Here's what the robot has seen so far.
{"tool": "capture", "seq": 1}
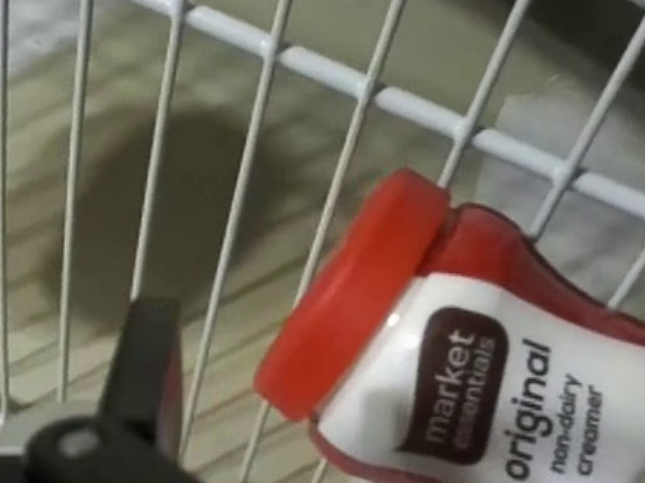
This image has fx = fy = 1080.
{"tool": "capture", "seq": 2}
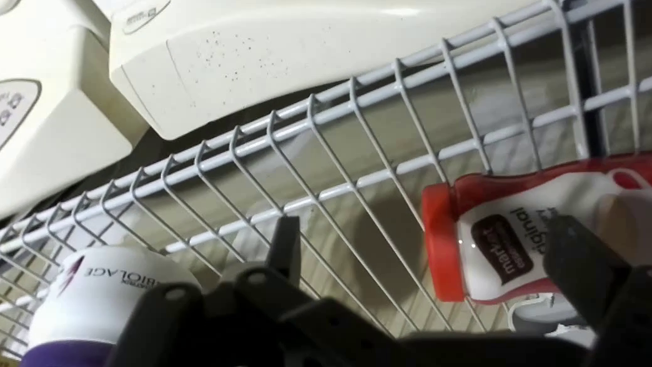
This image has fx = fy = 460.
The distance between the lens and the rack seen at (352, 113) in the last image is 0.237 m.
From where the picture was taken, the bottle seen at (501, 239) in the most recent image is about 0.209 m away.
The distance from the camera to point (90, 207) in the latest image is 0.301 m.
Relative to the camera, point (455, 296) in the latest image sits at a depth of 0.226 m.
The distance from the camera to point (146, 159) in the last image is 0.590 m.
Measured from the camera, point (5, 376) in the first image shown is 0.440 m away.
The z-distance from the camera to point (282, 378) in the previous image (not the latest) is 0.231 m.
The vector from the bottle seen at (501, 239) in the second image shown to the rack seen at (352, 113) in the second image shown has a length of 0.095 m.
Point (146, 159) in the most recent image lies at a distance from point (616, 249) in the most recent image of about 0.534 m.
